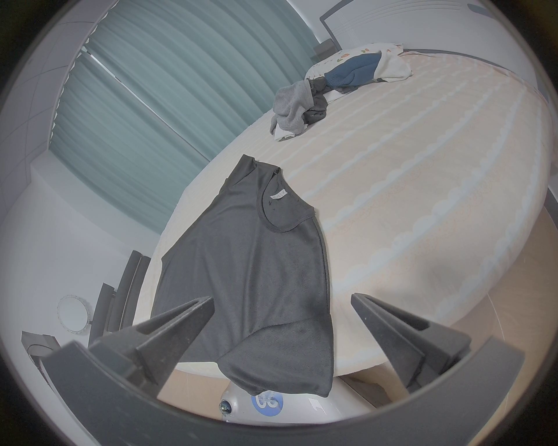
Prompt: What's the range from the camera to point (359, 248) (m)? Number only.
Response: 0.153

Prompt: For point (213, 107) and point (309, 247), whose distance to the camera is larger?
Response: point (213, 107)

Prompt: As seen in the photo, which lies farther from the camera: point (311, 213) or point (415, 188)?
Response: point (311, 213)

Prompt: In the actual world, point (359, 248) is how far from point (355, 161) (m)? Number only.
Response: 0.152

